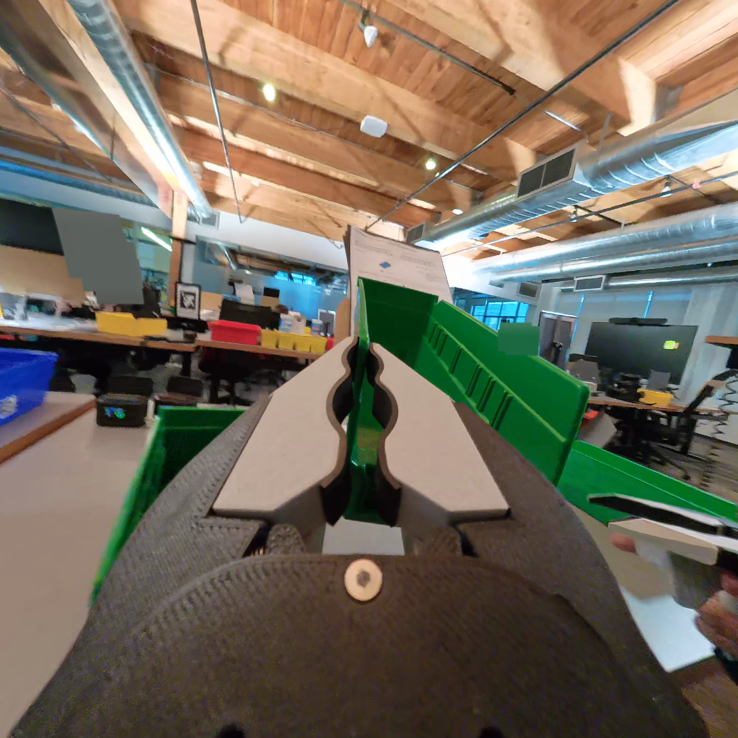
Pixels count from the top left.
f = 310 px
**Question:** Say how far the surface at (248,156) is from the surface at (524,28).
(A) 7 ft (B) 53 ft (C) 14 ft (D) 27 ft
**Answer:** C

**Question:** Depth reading at the surface at (248,156)?
(A) 30 ft (B) 16 ft (C) 5 ft (D) 9 ft
**Answer:** B

**Question:** Find which of the surface at (374,15) and the surface at (201,160) lies farther from the camera.
(A) the surface at (201,160) (B) the surface at (374,15)
**Answer:** A

**Question:** Distance from the surface at (423,647) to the surface at (201,160)?
(A) 7 ft (B) 12 ft (C) 21 ft
**Answer:** C

**Question:** I want to know how far the surface at (524,28) is from the camera.
(A) 14 ft (B) 4 ft (C) 7 ft
**Answer:** C

**Question:** Camera-to-surface at (713,179) range?
(A) 10 ft (B) 14 ft (C) 20 ft
**Answer:** A

**Question:** the depth at the surface at (689,222)?
(A) 4 ft (B) 7 ft (C) 13 ft
**Answer:** C

**Question:** distance from the surface at (713,179) to the surface at (689,222)?
**Answer:** 3 ft

